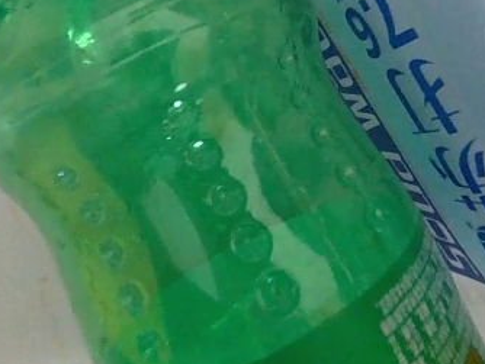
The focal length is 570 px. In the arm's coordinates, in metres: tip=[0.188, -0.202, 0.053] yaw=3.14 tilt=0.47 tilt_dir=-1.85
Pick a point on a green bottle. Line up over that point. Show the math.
Green bottle: pixel (201, 211)
Going straight down, the gripper lands at: (225, 350)
Gap right in the image ≈ -0.005 m
Gap up in the image ≈ 0.025 m
Image right, in the arm's axes = (cos(yaw), sin(yaw)) = (cos(3.14), sin(3.14)) = (-1.000, 0.002)
Image up, in the arm's axes = (-sin(yaw), cos(yaw)) = (-0.002, -1.000)
Move = gap right * image right + gap up * image up = -0.005 * (-1.000, 0.002) + 0.025 * (-0.002, -1.000) = (0.005, -0.025) m
Target = tip + move = (0.188, -0.202) + (0.005, -0.025) = (0.193, -0.227) m
Distance to move = sqrt(0.005^2 + (-0.025)^2) = 0.025 m
Lined up to begin with (within 0.02 m)? 0.025 >= 0.02, so no
